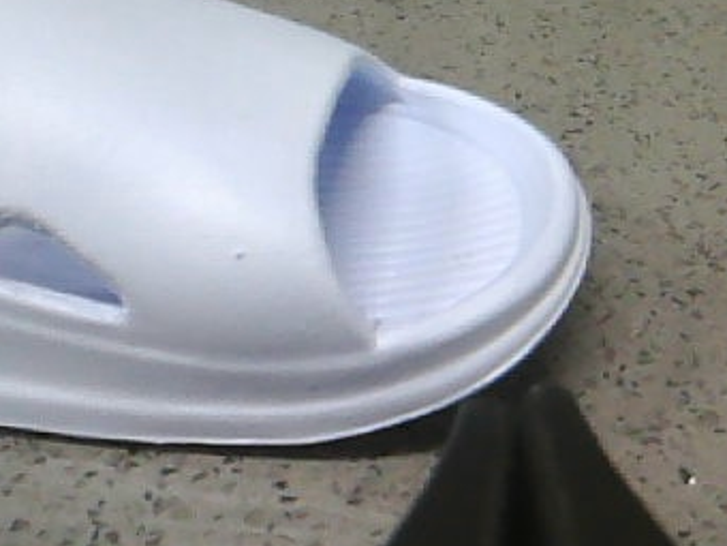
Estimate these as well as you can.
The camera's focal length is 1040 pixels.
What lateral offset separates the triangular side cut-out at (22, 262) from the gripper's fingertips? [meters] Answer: Something like 0.080 meters left.
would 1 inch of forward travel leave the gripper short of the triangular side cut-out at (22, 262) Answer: yes
